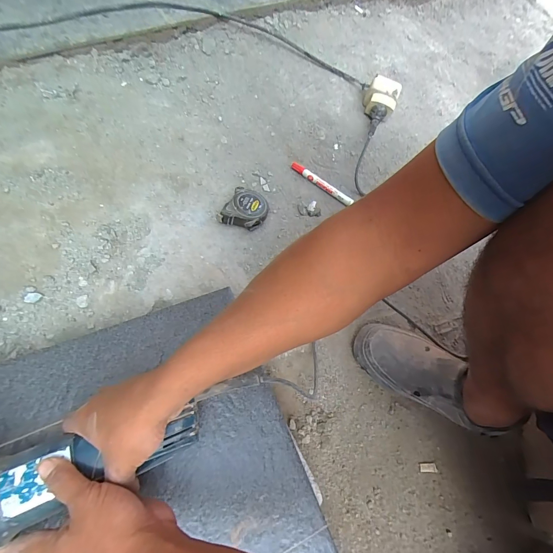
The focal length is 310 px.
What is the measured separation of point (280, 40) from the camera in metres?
0.75

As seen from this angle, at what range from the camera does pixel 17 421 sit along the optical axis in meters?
0.35

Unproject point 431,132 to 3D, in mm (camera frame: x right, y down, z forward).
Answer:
(373, -347, 750)

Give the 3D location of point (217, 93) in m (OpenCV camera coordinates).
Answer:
(-0.131, -0.407, 0.694)

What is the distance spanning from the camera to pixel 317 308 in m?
0.25

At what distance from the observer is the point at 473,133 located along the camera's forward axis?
195 millimetres

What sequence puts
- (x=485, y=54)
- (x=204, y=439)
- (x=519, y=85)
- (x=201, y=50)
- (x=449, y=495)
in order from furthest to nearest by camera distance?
(x=485, y=54), (x=201, y=50), (x=449, y=495), (x=204, y=439), (x=519, y=85)

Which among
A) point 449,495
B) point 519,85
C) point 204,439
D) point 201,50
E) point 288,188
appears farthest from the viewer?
point 201,50

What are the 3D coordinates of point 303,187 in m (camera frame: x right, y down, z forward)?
(0.055, -0.182, 0.640)

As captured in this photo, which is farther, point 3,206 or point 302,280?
point 3,206

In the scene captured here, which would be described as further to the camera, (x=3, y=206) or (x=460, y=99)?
(x=460, y=99)

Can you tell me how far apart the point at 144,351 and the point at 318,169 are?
487 mm

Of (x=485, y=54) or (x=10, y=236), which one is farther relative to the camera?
(x=485, y=54)

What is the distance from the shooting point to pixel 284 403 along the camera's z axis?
1.596 ft

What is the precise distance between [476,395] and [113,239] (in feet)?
1.90

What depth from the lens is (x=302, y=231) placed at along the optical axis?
599mm

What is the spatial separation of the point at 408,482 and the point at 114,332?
0.47 metres

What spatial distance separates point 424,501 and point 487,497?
0.11 m

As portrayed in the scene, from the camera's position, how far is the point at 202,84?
0.70 m

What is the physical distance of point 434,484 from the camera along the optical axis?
46.7cm

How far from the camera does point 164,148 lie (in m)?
0.61

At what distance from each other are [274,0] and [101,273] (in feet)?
2.55

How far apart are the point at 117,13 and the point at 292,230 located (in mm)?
665
